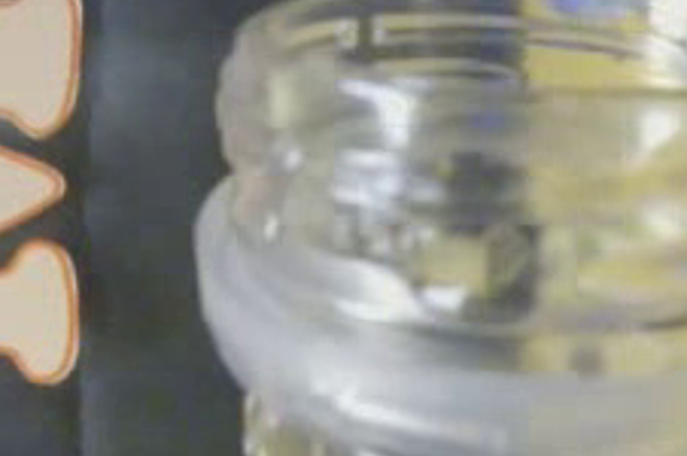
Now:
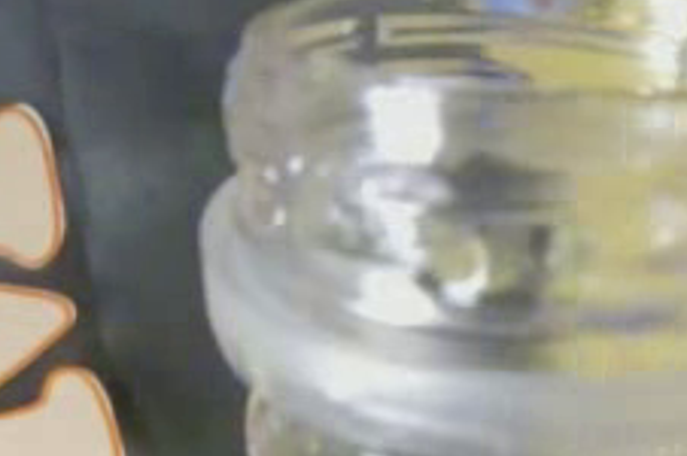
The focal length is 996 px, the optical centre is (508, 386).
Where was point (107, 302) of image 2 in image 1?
[99, 186]
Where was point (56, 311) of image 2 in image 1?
[46, 183]
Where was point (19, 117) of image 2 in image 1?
out of view
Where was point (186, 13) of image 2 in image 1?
out of view
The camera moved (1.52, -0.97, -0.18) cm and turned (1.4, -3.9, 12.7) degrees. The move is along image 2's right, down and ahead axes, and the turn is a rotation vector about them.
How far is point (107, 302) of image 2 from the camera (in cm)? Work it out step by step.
Same point in image 1: (99, 186)
Lens distortion: too large to triangulate
Estimated depth ≈ 65.0 cm
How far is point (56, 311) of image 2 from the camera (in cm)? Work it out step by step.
Same point in image 1: (46, 183)
Lens distortion: too large to triangulate
Estimated depth ≈ 64.5 cm
